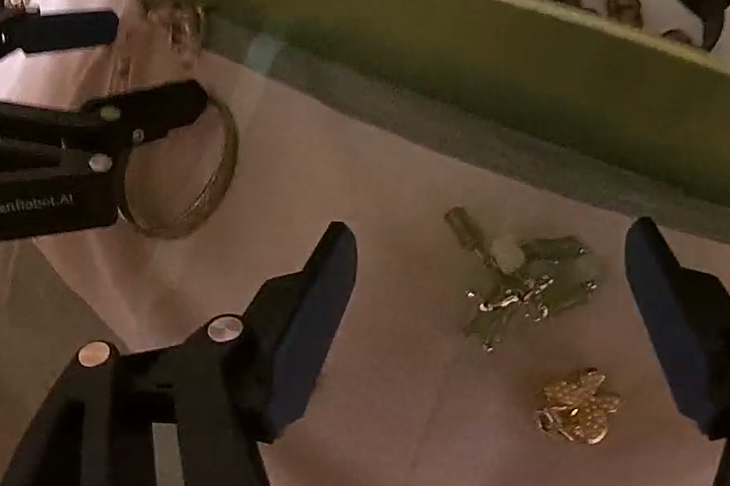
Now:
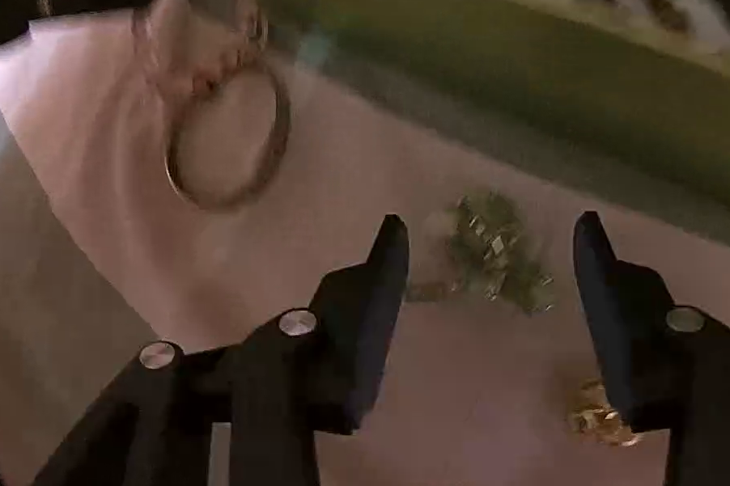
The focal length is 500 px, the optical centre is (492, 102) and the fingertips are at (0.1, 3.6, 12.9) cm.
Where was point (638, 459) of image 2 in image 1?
[603, 456]
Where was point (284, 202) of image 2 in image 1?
[235, 217]
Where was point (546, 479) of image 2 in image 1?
[515, 478]
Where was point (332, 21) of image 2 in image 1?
[280, 22]
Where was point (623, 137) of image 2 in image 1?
[571, 124]
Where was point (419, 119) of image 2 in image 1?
[369, 119]
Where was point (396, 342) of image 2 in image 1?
[337, 346]
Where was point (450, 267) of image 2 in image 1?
[403, 271]
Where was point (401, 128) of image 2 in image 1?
[351, 129]
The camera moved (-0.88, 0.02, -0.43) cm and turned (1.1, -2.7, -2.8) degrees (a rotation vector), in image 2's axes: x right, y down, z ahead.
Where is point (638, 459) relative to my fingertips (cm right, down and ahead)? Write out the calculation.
Match in image 1: (603, 456)
Lens distortion: too large to triangulate
Depth by eye ≈ 11.1 cm
Right of the camera ≈ 4.2 cm
Down from the camera ≈ 10.2 cm
From the fingertips = (right, down, depth) − fingertips = (4.2, 10.2, 11.1) − (0.1, 3.6, 12.9) = (4.1, 6.6, -1.8) cm
Would closing now pinch that exact spot? no
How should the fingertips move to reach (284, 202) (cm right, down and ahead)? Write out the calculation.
Match in image 1: (235, 217)
Lens distortion: too large to triangulate
Depth by eye ≈ 15.8 cm
Right of the camera ≈ -7.1 cm
Down from the camera ≈ 3.4 cm
From the fingertips = (right, down, depth) − fingertips = (-7.1, 3.4, 15.8) − (0.1, 3.6, 12.9) = (-7.2, -0.2, 2.9) cm
Would closing now pinch that exact spot? no
